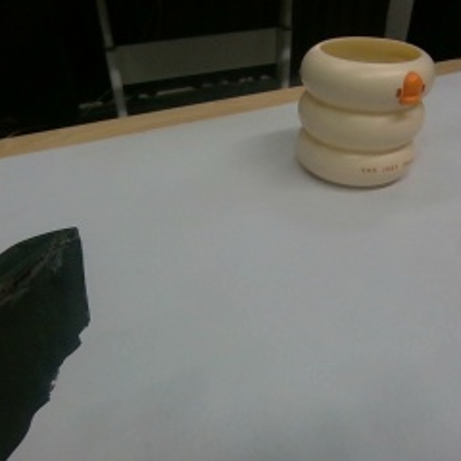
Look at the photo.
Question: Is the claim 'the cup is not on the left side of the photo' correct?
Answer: yes

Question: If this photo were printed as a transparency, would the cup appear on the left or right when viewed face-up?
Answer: right

